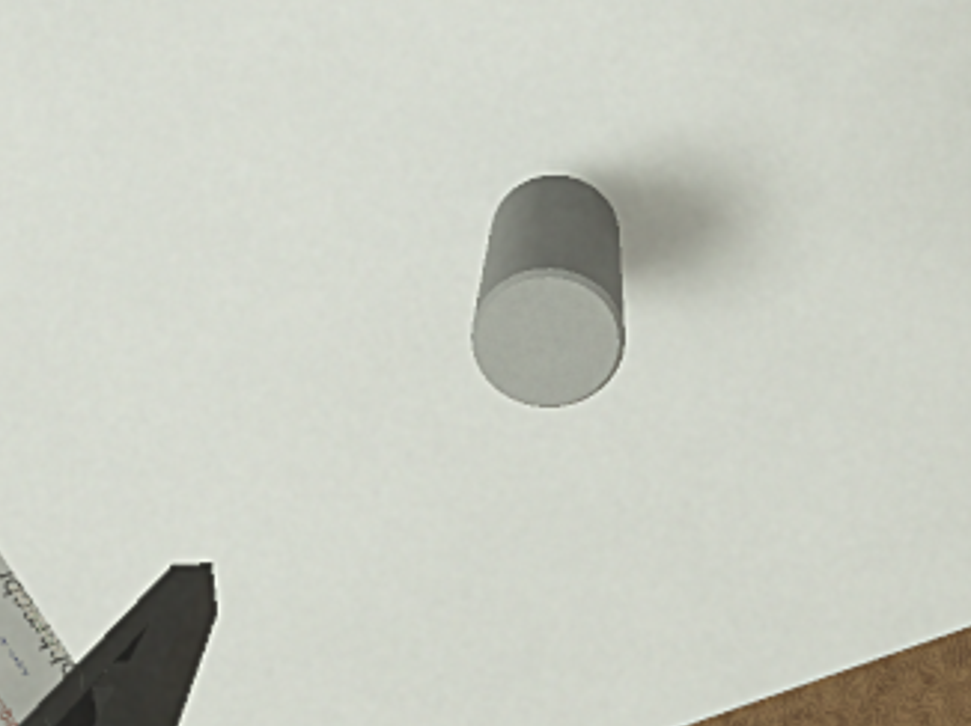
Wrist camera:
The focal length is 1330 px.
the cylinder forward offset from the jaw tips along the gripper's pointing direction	4.8 inches
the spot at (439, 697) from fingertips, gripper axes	1.9 inches left; 6.6 inches down; 7.3 inches forward
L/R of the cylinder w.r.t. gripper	Left
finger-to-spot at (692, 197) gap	7.2 inches
